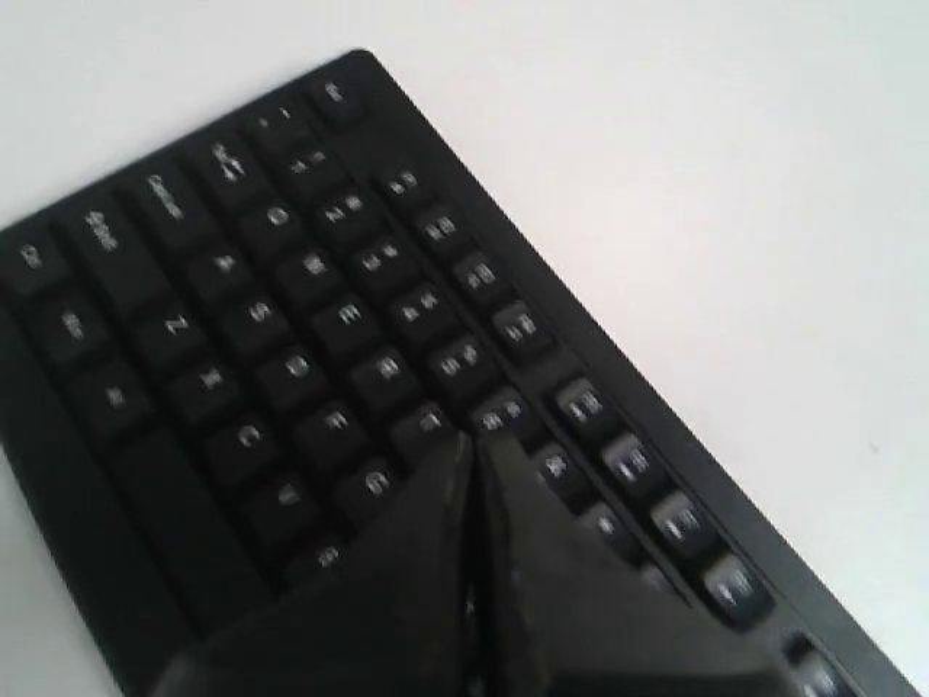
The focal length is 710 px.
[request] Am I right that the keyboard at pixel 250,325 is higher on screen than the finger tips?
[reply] yes
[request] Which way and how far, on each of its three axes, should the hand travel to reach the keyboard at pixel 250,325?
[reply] left 5.7 cm, then up 0.6 cm, then forward 7.6 cm
